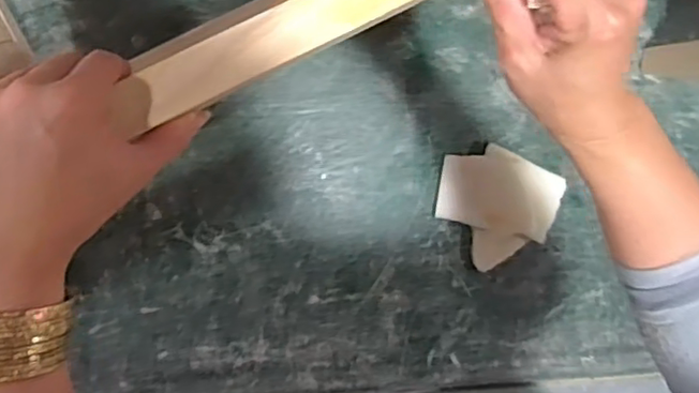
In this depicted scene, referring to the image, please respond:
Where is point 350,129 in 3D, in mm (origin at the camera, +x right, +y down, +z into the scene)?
(0, -73, 685)

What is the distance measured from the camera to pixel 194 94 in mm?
340

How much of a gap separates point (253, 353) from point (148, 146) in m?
0.40

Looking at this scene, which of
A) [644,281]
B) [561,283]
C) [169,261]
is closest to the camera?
[644,281]

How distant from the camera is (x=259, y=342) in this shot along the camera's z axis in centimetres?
69.2

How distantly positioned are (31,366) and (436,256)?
1.561 feet

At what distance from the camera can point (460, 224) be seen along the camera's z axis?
2.339 ft

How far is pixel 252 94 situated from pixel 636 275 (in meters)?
0.41

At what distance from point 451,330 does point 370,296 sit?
0.10 metres

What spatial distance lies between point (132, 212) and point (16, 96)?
366mm

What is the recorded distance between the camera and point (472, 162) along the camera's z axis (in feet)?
2.30

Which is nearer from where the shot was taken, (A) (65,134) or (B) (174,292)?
(A) (65,134)

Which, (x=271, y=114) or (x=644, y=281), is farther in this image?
(x=271, y=114)

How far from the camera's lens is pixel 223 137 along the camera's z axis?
0.66 meters

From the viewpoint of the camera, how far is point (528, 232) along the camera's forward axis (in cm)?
70.5

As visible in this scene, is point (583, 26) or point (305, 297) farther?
point (305, 297)

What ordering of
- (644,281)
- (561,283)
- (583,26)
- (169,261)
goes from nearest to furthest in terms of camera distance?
(583,26)
(644,281)
(169,261)
(561,283)

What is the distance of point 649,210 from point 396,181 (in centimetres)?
36.8

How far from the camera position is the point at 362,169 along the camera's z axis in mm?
692

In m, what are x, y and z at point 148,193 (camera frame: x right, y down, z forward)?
(-0.205, -0.005, 0.660)

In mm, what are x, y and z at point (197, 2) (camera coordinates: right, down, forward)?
(-153, -196, 633)

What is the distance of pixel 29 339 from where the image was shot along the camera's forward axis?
0.30 metres

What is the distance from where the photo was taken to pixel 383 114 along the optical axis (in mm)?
689
